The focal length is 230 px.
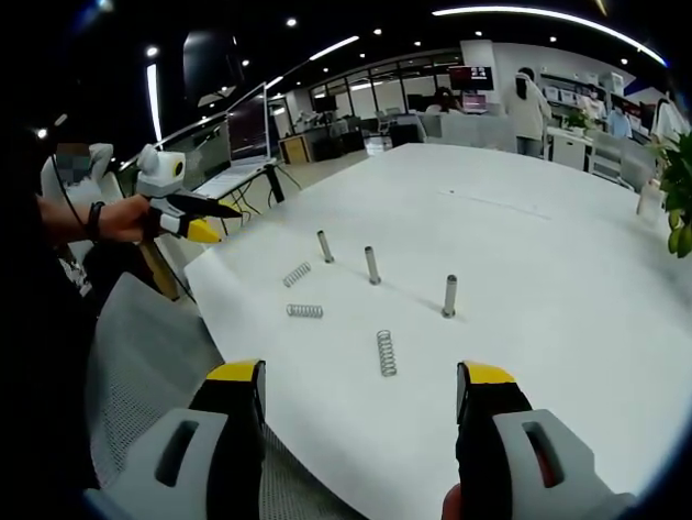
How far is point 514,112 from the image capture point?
151.3 centimetres

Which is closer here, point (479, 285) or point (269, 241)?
point (479, 285)

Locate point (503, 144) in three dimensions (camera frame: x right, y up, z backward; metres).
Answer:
(0.870, 0.654, -0.963)

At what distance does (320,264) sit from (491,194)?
1.442ft

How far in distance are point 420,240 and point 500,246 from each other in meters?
0.141

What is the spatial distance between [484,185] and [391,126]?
175.56 inches

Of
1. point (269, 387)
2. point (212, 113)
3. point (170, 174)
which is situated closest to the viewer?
point (269, 387)

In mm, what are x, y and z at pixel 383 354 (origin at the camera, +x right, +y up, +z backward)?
(40, -100, -231)

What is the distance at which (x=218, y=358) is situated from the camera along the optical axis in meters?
0.307

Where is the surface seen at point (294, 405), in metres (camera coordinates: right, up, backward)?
(-0.055, -0.151, -0.205)

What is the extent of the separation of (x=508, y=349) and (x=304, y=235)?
42.8 cm

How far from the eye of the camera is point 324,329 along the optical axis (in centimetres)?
28.2

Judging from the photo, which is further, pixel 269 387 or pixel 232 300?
pixel 232 300

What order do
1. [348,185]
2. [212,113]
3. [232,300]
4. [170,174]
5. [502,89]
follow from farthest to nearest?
[212,113], [502,89], [348,185], [232,300], [170,174]

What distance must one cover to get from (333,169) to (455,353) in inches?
160.18

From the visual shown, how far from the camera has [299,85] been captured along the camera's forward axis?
474.0cm

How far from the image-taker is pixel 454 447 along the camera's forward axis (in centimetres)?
13.4

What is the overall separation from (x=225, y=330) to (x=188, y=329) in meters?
0.075

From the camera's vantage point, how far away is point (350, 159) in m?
4.290

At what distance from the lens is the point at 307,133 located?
4.496 metres

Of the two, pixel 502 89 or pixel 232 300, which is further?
pixel 502 89

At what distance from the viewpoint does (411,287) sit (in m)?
0.305

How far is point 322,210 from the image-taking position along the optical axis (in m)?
0.586
